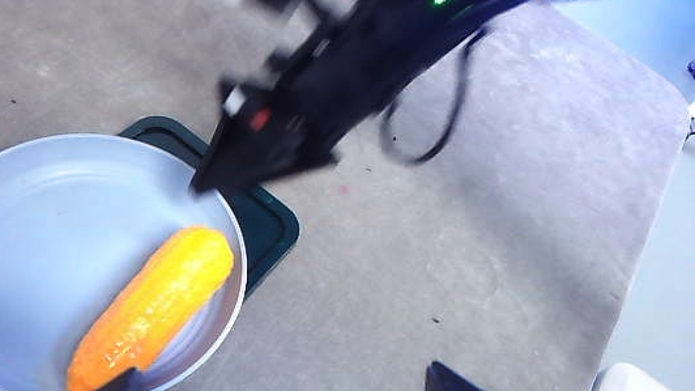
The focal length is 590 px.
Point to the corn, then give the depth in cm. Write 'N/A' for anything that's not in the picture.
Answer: [150, 310], 35.7 cm
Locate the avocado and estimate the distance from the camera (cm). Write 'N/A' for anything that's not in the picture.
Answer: N/A
